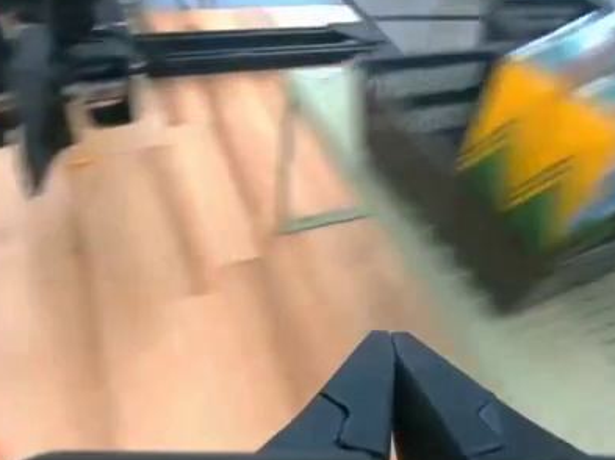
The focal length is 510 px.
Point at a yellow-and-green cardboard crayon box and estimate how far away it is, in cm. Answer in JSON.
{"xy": [543, 146], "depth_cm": 18.5}
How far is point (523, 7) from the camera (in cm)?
37.3
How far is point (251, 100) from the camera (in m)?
0.597
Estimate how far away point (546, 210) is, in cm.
19.6
